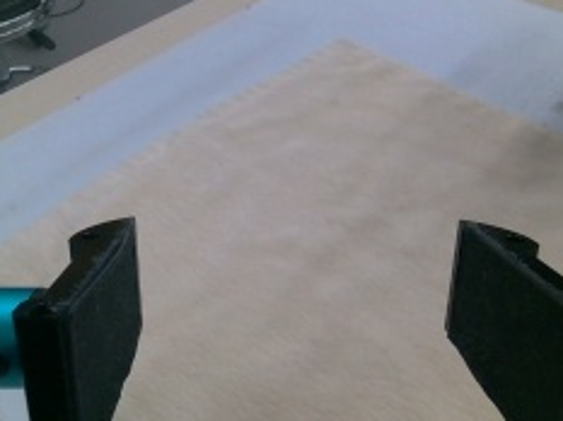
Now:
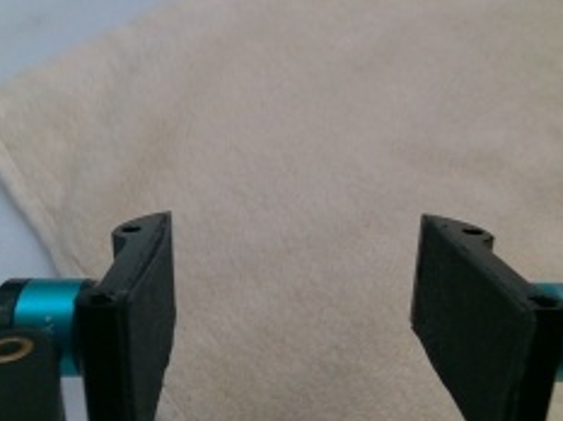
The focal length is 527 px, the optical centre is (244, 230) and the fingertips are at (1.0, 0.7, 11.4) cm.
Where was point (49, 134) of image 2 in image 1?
[25, 273]
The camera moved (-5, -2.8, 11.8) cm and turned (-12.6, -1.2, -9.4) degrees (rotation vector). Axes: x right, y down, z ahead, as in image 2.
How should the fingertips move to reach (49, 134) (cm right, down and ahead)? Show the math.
In image 1: (25, 273)
Lens distortion: small, but there's too little parallax to triangulate reliably
Estimated depth ≈ 17.6 cm
Right of the camera = (x - centre x) × depth / focal length = (49 - 244) × 17.6 / 527 = -6.5 cm
Down from the camera = (y - centre y) × depth / focal length = (134 - 230) × 17.6 / 527 = -3.2 cm
From the fingertips = (right, down, depth) - fingertips = (-6.5, -3.2, 17.6) - (1.0, 0.7, 11.4) = (-7.5, -3.9, 6.2) cm
Between the fingers? no
